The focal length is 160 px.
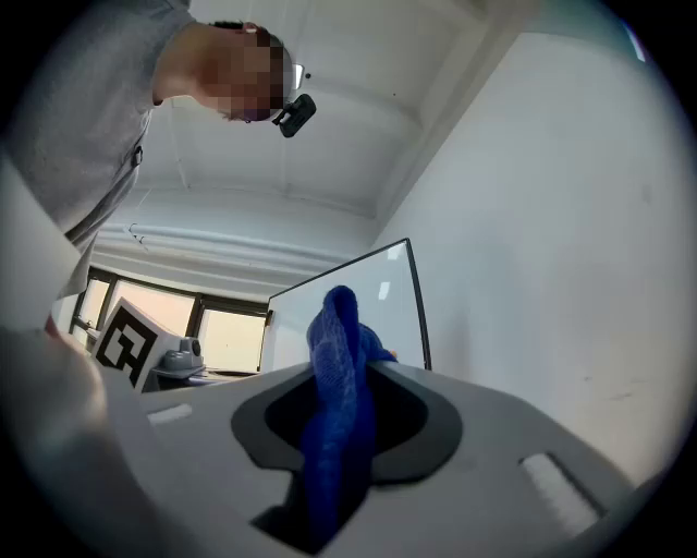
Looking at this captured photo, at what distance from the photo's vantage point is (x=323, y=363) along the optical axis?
83mm

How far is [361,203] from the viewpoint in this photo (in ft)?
7.647

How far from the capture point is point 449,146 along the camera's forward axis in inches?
35.66

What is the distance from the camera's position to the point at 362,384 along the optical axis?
9.2cm

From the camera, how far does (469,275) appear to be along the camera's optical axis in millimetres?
724

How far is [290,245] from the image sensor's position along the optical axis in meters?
1.256

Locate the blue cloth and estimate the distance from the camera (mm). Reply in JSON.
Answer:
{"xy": [333, 326], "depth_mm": 95}

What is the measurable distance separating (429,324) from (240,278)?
5.703ft

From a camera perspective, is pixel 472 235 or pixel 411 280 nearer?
pixel 411 280

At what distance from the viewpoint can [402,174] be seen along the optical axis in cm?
183.3

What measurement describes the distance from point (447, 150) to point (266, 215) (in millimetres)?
1934

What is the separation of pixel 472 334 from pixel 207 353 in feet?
7.353

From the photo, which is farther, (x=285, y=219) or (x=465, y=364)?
(x=285, y=219)

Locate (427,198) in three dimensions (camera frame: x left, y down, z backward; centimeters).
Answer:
(-61.1, -62.7, -112.7)

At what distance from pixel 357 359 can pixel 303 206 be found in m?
2.265

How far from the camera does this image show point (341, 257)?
55.60 inches

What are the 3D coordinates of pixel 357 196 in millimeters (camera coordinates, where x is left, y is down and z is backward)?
(-139, -1208, -2236)

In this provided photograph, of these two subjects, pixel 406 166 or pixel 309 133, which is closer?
pixel 309 133
